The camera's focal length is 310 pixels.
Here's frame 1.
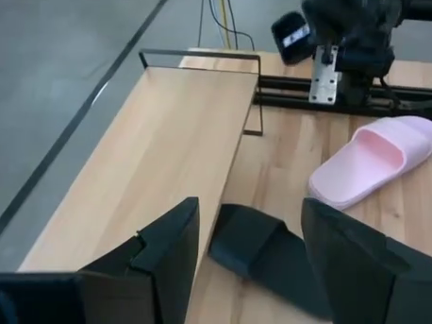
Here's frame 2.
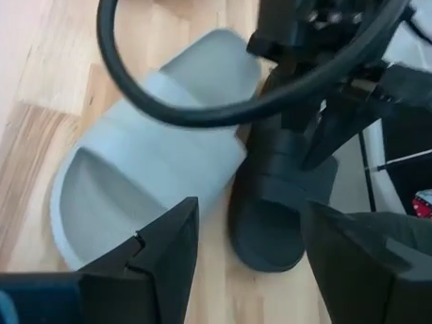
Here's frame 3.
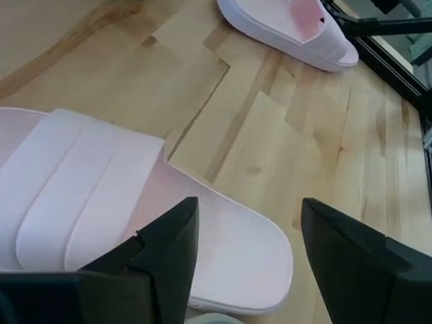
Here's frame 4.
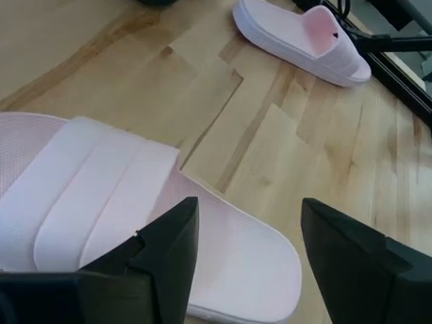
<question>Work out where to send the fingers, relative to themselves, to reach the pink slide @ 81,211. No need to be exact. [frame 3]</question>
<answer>Travel 82 millimetres left, 22 millimetres down and 37 millimetres forward.</answer>
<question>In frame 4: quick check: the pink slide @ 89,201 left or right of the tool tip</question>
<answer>Left.</answer>
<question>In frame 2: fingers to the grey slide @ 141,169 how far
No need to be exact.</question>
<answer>Looks like 104 millimetres.</answer>
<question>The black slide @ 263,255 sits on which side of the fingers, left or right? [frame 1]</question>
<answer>That's right.</answer>
